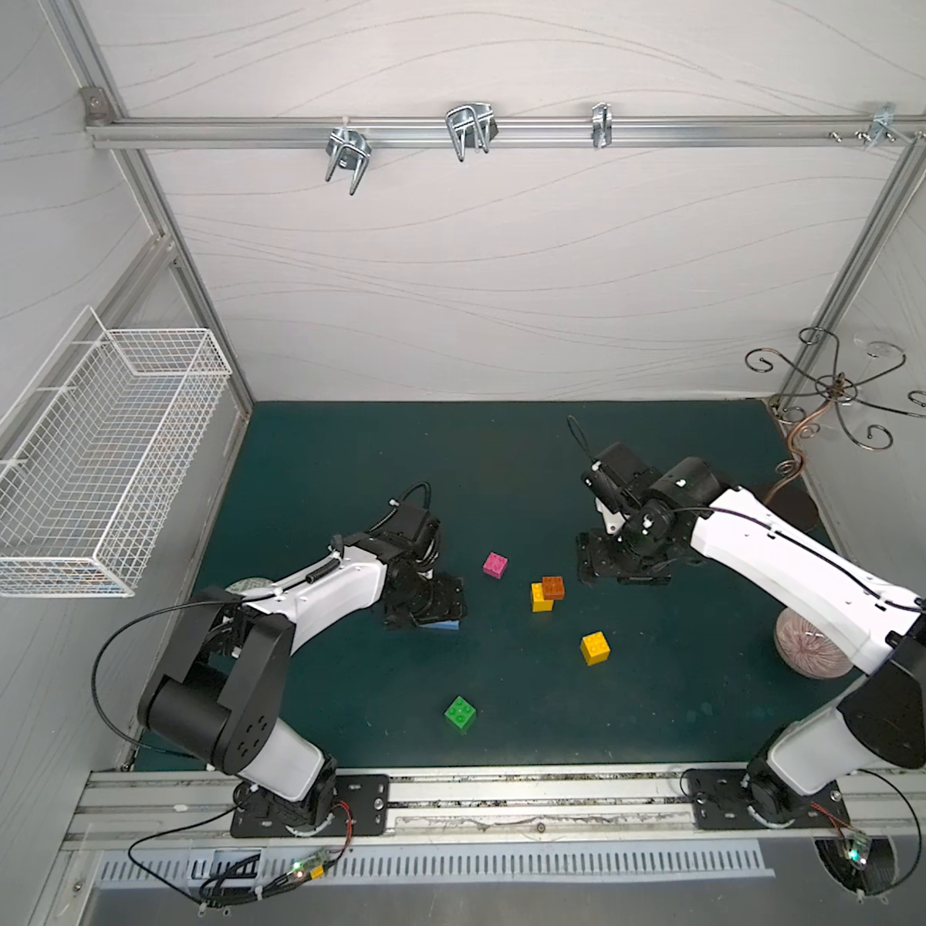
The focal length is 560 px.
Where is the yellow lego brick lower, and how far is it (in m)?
(595, 647), 0.856 m
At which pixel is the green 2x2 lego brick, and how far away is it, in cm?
(460, 714), 79.3 cm
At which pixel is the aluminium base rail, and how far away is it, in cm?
(903, 801), 68.8 cm
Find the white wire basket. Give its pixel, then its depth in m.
(52, 486), 0.677 m
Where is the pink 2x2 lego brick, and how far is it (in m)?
(495, 565), 0.962 m
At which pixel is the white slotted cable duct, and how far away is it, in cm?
(350, 862), 71.3 cm
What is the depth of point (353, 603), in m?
0.605
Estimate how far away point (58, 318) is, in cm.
73.6
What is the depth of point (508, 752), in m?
0.794
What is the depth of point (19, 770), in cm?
65.9
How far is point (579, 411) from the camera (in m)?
1.213
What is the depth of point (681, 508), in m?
0.540
